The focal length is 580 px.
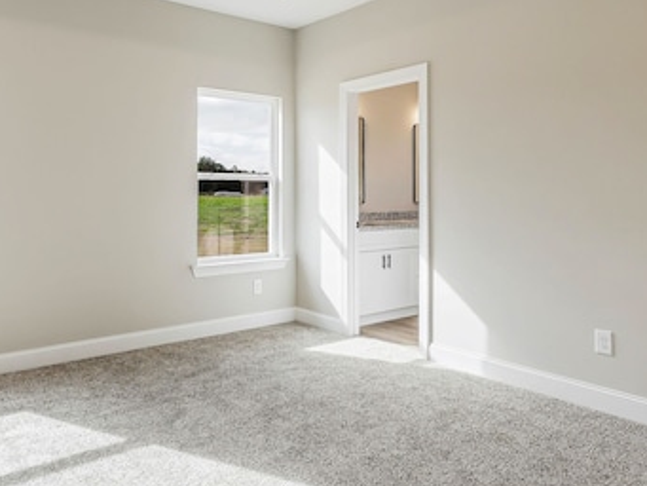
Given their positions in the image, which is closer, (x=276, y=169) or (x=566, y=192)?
(x=566, y=192)

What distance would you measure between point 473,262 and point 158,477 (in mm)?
2377

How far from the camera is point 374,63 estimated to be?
14.6 feet

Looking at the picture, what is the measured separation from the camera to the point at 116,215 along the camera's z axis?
4178 millimetres

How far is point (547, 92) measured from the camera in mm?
3482

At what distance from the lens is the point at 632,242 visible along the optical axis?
322cm

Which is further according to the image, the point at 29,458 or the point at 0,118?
the point at 0,118

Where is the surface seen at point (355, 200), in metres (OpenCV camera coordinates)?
(0.25, -0.37, 4.88)

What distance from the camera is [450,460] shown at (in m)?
2.76

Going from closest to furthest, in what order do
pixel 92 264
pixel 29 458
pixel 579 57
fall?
pixel 29 458
pixel 579 57
pixel 92 264

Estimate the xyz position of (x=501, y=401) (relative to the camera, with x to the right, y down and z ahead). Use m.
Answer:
(0.99, 0.88, 3.51)

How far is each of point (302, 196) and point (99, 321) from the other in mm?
2061

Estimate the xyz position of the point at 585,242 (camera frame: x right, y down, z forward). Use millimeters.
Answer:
(1435, -22, 3398)

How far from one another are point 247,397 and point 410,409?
0.92m

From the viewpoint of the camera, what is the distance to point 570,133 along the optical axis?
3409 mm

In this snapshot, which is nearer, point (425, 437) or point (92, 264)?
point (425, 437)

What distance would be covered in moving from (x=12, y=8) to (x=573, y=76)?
3.54 m

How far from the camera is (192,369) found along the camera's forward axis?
3.93 meters

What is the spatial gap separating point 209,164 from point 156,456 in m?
2.67

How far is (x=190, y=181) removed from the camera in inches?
181

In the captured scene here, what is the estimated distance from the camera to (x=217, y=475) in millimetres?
2519

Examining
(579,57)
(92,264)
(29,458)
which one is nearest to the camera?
(29,458)

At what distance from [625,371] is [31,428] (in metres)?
3.11
